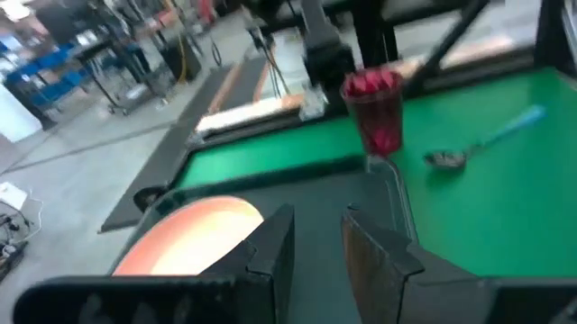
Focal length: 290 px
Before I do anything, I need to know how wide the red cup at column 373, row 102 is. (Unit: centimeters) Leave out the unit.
7.2
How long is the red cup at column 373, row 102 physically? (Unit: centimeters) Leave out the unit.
13.0
